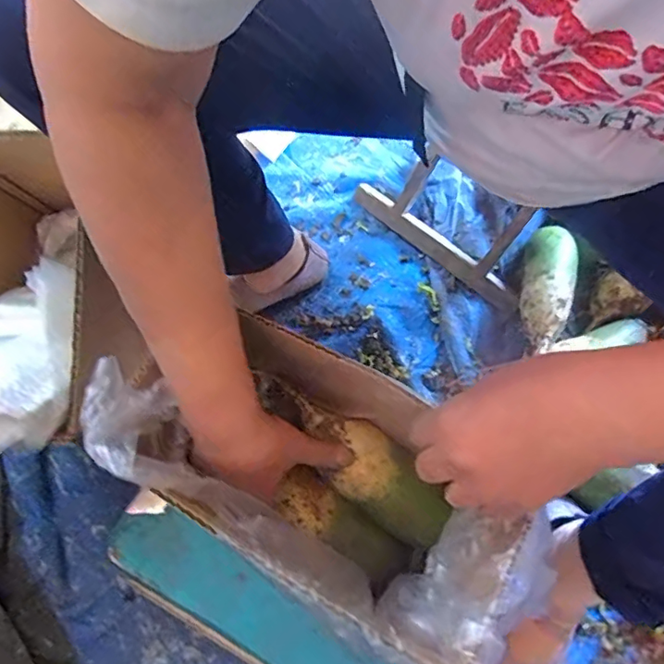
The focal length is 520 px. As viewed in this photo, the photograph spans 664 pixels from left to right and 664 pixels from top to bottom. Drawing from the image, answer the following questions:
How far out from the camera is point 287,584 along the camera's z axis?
30.5cm

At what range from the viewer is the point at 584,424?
247 millimetres

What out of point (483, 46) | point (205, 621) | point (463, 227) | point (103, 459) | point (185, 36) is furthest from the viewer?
point (463, 227)

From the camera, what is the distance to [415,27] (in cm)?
25.5

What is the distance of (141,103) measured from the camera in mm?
237

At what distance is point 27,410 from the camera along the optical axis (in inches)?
15.40

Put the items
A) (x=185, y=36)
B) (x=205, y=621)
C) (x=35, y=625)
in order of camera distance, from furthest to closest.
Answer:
(x=35, y=625) > (x=205, y=621) > (x=185, y=36)

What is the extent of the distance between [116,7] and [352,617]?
0.316 metres

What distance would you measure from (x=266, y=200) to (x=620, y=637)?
613 millimetres

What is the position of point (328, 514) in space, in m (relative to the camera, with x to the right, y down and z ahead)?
(-0.003, 0.156, 0.443)

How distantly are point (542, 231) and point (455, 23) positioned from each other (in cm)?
49.2

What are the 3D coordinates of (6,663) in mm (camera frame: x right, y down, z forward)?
(-344, 351, 549)

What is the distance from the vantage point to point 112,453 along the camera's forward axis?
0.297m

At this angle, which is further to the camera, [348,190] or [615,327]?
[348,190]

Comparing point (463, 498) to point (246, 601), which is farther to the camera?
point (246, 601)

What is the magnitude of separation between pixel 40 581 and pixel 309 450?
0.409m

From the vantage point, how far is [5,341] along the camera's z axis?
0.419 metres

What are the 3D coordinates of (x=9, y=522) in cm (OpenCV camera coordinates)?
(-38.0, 22.4, 61.1)

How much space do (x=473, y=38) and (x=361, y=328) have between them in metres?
0.473

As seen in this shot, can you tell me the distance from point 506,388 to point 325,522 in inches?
9.22

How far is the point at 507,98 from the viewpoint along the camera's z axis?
10.55 inches

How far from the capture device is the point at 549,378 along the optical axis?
0.263 m

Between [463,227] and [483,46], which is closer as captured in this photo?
[483,46]
